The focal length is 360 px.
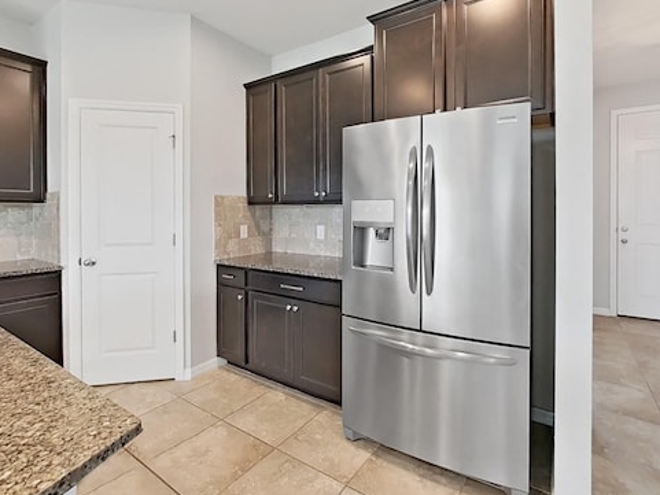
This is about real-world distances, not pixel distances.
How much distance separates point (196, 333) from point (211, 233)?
82 cm

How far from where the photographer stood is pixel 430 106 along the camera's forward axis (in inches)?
80.8

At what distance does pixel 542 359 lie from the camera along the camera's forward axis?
1974 millimetres

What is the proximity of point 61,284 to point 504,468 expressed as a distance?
10.0 ft

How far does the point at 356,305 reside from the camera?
2.09 metres

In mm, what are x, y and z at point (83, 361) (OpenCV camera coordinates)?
(-1802, 817, 2882)

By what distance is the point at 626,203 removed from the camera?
4099 millimetres

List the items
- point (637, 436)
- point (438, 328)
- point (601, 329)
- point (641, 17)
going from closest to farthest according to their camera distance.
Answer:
1. point (438, 328)
2. point (637, 436)
3. point (641, 17)
4. point (601, 329)

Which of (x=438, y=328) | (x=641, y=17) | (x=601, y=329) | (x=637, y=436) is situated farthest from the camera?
(x=601, y=329)

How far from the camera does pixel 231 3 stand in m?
2.59

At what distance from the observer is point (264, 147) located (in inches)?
125

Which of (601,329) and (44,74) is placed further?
(601,329)

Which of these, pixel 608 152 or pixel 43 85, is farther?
pixel 608 152

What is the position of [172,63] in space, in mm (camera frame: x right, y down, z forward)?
(-1232, -1462, 2820)

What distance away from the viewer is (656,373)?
2852 millimetres

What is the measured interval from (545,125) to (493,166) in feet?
2.03

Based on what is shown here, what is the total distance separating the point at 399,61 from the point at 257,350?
2316 millimetres

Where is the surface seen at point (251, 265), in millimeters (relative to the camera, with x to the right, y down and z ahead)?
(-589, 121, 2856)

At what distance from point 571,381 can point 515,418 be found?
1.01 ft

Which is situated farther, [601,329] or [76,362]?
[601,329]

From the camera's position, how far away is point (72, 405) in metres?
0.86

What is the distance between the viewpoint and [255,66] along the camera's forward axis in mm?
3371

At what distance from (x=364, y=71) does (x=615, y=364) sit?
10.6 ft
